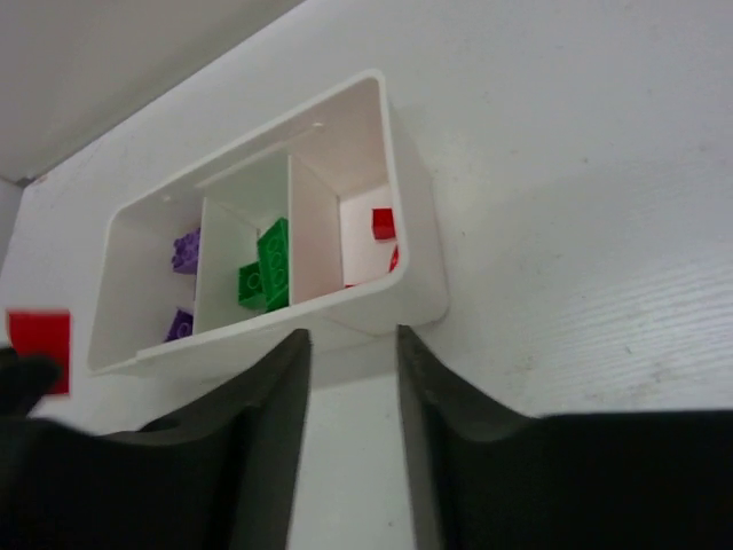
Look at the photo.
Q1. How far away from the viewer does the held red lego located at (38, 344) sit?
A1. Somewhere near 6.3 in.

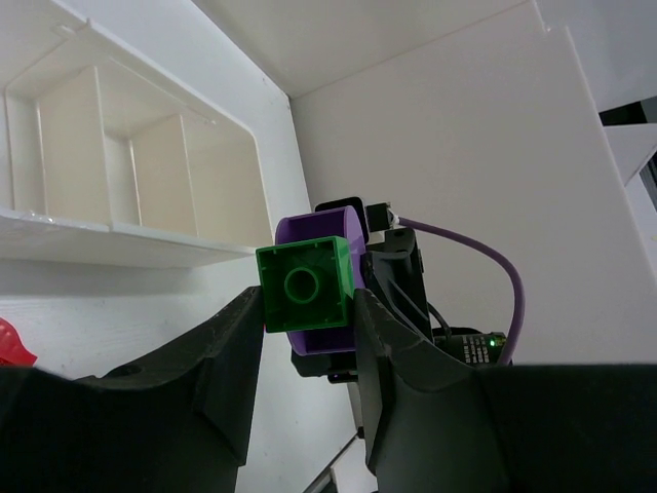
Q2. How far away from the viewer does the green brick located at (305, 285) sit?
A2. Somewhere near 6.0 in.

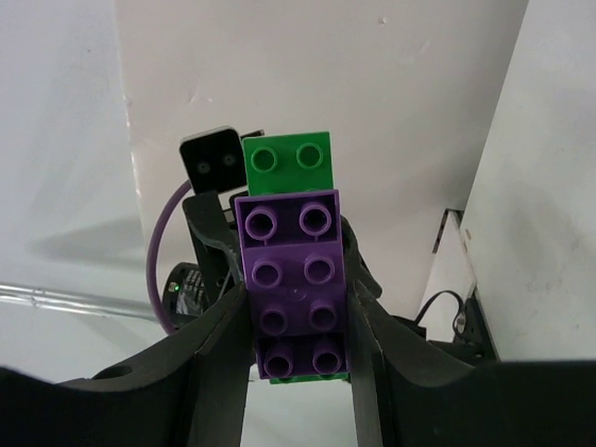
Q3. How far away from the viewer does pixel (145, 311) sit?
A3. Somewhere near 32.8 in.

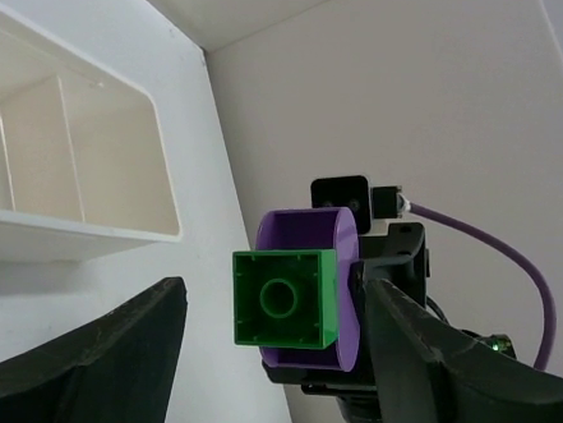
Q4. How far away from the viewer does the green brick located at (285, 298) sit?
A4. Somewhere near 6.7 in.

